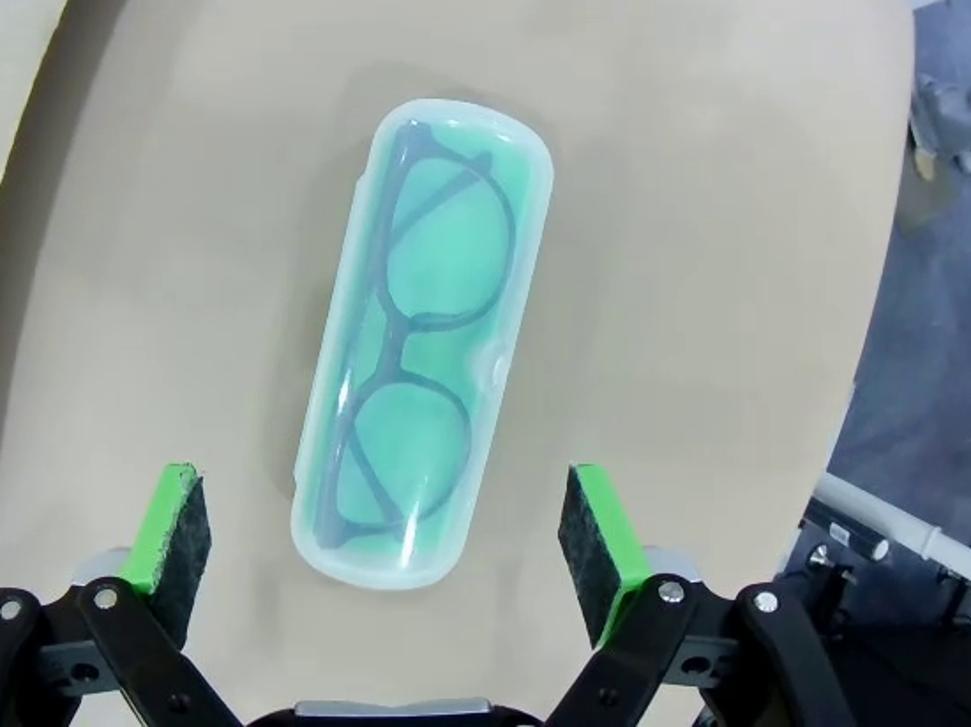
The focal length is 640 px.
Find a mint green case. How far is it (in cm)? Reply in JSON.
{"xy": [422, 341], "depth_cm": 20.5}
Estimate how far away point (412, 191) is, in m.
0.20
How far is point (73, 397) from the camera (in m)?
0.21
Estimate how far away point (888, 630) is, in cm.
133.2
